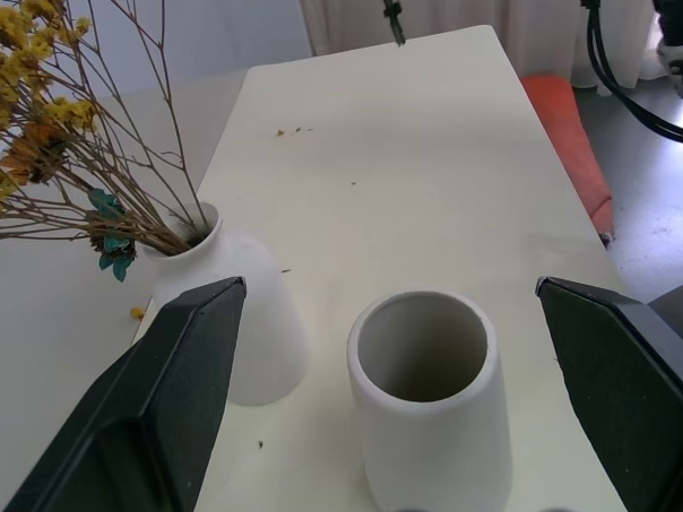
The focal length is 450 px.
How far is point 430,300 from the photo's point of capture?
18.8cm

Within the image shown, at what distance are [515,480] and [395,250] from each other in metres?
0.200

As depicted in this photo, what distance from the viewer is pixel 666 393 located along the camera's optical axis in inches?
2.43

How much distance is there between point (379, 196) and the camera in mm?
441

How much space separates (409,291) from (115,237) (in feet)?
0.448

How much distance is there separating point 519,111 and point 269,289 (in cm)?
37.6

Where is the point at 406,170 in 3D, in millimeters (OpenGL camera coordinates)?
(67, 88, -460)

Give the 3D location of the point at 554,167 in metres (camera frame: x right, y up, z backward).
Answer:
(0.202, 0.084, -0.418)

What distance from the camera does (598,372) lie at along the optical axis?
7.7cm

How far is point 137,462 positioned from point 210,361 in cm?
2.2

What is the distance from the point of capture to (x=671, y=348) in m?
0.066

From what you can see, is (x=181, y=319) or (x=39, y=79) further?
(x=39, y=79)

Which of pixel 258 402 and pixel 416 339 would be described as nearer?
pixel 416 339

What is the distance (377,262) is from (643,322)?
31.2 cm

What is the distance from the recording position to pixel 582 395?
0.082 meters

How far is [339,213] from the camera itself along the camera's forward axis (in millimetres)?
437

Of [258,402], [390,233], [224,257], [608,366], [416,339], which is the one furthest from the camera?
[390,233]

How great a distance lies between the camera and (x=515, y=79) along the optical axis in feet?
1.779

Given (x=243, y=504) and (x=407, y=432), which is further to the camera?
(x=243, y=504)

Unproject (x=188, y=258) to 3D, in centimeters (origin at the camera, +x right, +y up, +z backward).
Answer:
(-8.0, -0.1, -23.4)

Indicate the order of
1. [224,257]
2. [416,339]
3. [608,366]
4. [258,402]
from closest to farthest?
[608,366] → [416,339] → [224,257] → [258,402]

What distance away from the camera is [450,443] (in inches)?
6.59

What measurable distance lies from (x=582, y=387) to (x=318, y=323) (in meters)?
0.278
